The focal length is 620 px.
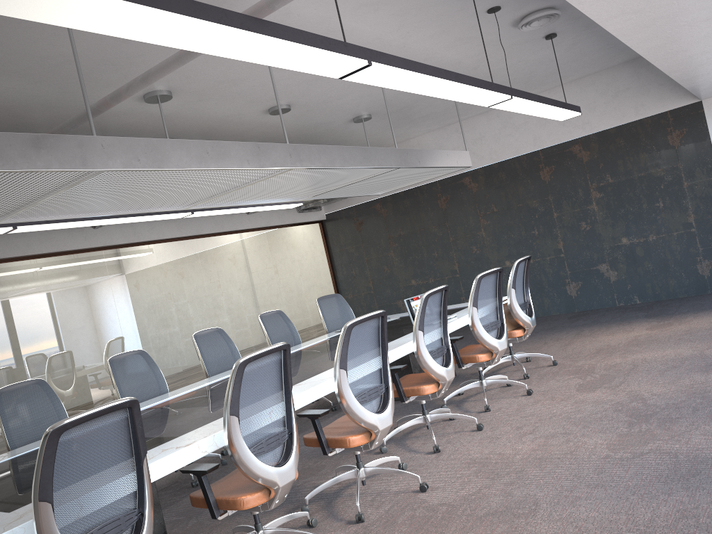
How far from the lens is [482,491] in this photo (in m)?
3.63

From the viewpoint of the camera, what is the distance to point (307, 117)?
24.8 ft

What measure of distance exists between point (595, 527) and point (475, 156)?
25.4 ft

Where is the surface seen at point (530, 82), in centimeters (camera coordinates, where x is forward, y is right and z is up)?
(842, 238, 252)

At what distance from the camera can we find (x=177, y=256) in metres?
9.09

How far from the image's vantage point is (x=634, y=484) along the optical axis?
3262 mm

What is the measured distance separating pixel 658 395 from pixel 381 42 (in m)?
3.71

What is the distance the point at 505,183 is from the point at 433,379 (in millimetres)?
5682

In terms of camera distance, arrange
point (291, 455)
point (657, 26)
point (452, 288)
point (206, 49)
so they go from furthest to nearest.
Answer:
point (452, 288) > point (657, 26) > point (291, 455) > point (206, 49)

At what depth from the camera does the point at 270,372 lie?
3.28 metres

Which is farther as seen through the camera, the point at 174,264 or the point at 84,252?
the point at 174,264

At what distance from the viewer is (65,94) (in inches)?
198

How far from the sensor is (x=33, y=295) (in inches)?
288

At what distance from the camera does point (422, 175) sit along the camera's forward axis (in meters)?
7.30

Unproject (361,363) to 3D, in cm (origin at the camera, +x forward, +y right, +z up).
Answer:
(386, 4, -61)

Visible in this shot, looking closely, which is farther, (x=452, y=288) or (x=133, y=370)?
(x=452, y=288)

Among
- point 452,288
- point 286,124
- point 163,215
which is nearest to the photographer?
point 163,215

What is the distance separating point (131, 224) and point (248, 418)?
5.98 meters

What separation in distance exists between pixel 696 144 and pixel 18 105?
7.95 m

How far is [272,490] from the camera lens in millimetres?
3157

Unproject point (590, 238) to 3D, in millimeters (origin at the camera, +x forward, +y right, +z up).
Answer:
(9140, 3479, 428)

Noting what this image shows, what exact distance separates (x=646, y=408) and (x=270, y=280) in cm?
715

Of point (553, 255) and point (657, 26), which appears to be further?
point (553, 255)
